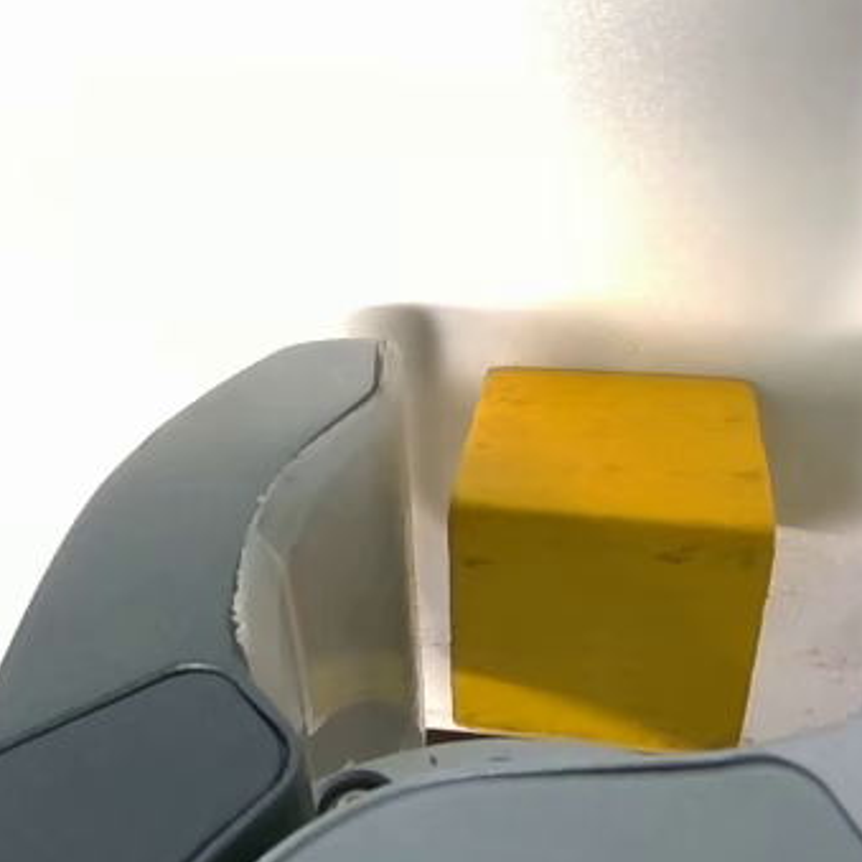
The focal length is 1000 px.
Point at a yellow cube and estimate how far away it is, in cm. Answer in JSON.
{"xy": [611, 504], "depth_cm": 12.3}
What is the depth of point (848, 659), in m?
0.173
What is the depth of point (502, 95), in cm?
13.9
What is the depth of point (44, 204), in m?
0.163
